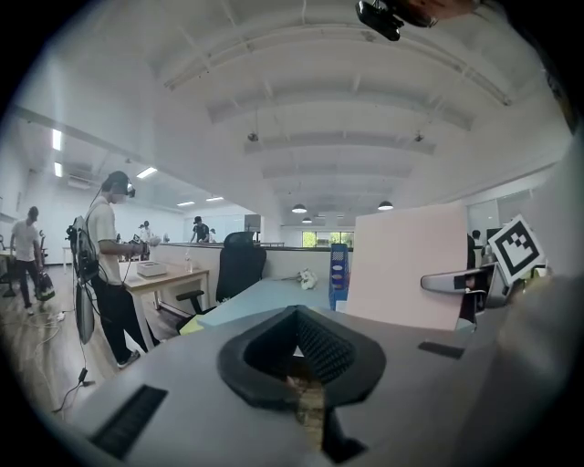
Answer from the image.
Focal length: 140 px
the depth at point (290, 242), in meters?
~6.87 m
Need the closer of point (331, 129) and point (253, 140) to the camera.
Point (253, 140)
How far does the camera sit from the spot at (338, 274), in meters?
~0.72 m
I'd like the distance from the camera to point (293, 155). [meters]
~3.71 m
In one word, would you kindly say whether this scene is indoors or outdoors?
Indoors
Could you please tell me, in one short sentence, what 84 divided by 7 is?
84 divided by 7 is 12.
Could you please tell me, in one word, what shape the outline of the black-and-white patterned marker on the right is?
Square
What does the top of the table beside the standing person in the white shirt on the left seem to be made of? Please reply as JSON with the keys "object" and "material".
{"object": "table top", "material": "wood"}
